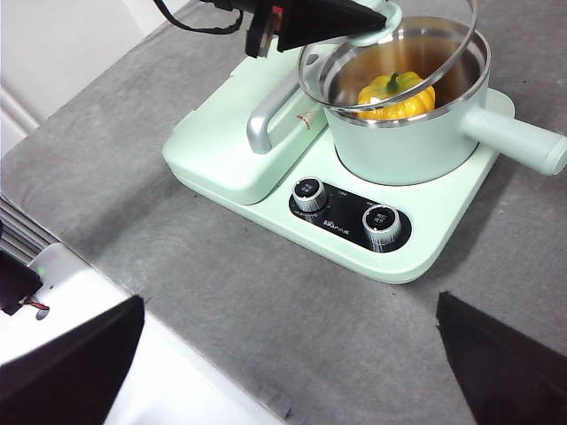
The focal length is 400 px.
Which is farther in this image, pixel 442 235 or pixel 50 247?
pixel 50 247

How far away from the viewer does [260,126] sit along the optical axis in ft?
1.385

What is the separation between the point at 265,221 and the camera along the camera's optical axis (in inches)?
17.18

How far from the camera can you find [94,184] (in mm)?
642

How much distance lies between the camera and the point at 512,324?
1.144 feet

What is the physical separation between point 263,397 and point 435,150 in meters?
0.276

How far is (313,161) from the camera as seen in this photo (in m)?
0.459

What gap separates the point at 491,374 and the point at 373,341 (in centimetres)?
29.4

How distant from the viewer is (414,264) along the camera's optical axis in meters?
0.348

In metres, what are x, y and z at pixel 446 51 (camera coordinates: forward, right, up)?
(0.392, 0.153, 0.156)

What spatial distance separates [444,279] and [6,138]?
1.487m

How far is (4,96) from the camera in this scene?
50.79 inches

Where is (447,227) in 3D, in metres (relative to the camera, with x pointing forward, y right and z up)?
(0.360, 0.141, -0.015)

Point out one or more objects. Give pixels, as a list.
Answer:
- pumpkin (406, 109)

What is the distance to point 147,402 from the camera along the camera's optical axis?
40.0 centimetres

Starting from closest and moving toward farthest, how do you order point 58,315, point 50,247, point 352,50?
1. point 352,50
2. point 58,315
3. point 50,247

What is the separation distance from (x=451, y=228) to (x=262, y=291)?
204mm

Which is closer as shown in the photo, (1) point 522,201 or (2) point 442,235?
(2) point 442,235
